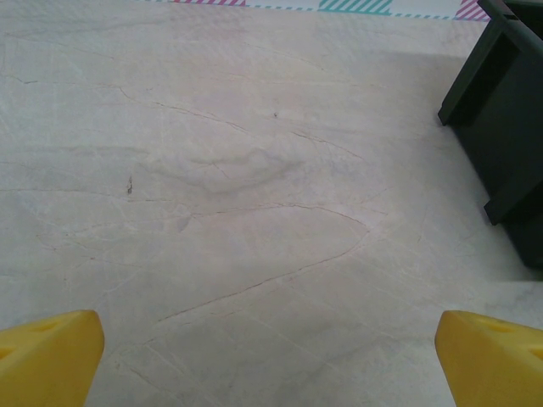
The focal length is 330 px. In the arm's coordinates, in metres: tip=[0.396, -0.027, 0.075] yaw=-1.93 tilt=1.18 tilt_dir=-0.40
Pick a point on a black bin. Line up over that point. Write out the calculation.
Black bin: at (505, 127)
Spot straight below the gripper: (256, 381)
Offset right in the picture ≈ 0.141 m
Offset up in the picture ≈ 0.125 m
Picture right, in the arm's axes = (cos(yaw), sin(yaw)) = (cos(-1.93), sin(-1.93)) = (-0.352, -0.936)
Picture up, in the arm's axes = (-sin(yaw), cos(yaw)) = (0.936, -0.352)
Move = offset right * picture right + offset up * picture up = 0.141 * (-0.352, -0.936) + 0.125 * (0.936, -0.352) = (0.067, -0.176) m
Goal = tip + move = (0.396, -0.027) + (0.067, -0.176) = (0.463, -0.203) m
Length of the move = sqrt(0.067^2 + (-0.176)^2) = 0.188 m
Lined up already (within 0.02 m)? 0.188 >= 0.02, so no
